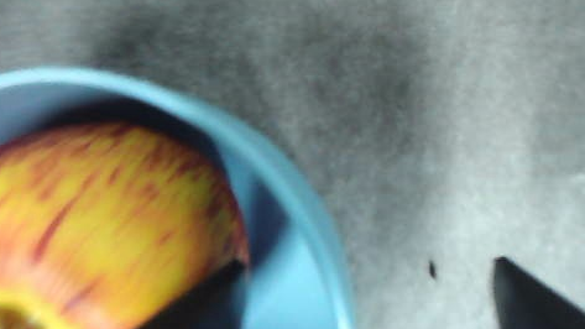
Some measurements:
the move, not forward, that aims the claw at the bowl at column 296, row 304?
Left: 20 millimeters, down: 25 millimeters
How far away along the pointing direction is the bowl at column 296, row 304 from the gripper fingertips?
Approx. 22 millimeters
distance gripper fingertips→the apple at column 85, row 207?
Approx. 60 millimeters
